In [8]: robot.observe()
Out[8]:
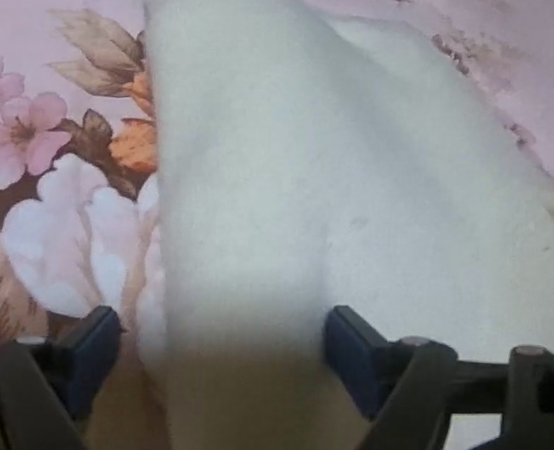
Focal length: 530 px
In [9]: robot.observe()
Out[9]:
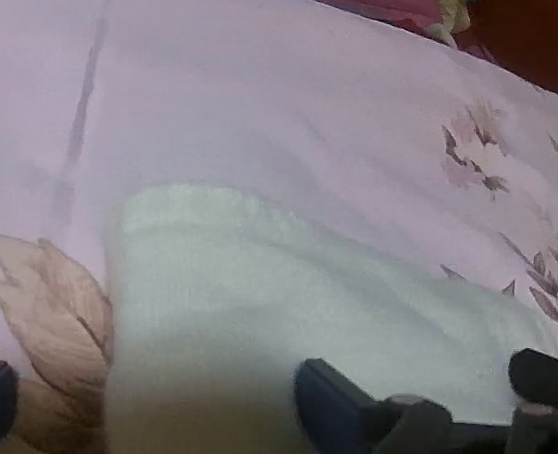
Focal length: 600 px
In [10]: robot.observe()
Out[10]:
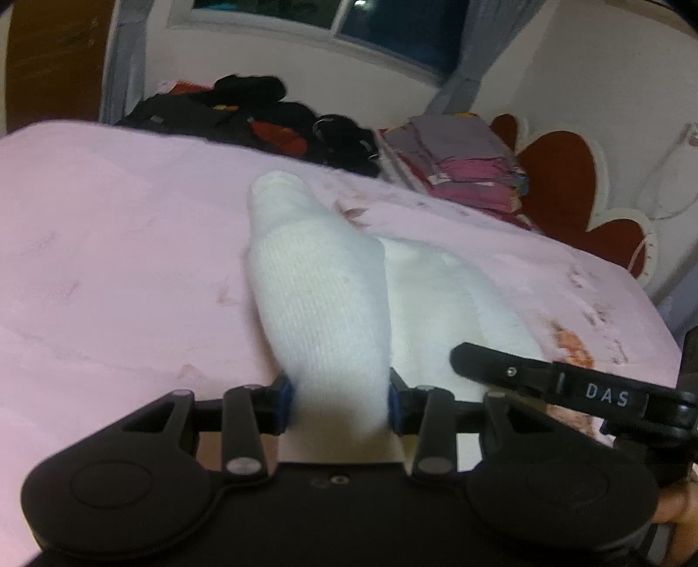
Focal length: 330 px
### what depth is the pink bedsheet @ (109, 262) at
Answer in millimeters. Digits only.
216

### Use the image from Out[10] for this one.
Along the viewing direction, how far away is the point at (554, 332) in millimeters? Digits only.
387

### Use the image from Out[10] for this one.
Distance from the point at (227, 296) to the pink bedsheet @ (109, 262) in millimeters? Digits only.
108

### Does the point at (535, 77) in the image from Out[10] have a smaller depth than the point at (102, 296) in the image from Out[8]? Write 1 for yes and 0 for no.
0

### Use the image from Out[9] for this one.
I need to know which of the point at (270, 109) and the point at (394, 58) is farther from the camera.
point at (394, 58)

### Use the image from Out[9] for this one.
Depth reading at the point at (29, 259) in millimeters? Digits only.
167

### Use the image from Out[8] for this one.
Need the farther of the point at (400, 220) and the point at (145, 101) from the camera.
point at (145, 101)

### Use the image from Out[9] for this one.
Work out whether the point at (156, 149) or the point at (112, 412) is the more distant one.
point at (156, 149)

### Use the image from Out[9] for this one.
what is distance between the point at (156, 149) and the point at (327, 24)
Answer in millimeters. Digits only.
191

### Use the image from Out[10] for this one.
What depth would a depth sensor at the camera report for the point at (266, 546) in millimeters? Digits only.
39

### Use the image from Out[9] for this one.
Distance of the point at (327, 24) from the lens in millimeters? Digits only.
368

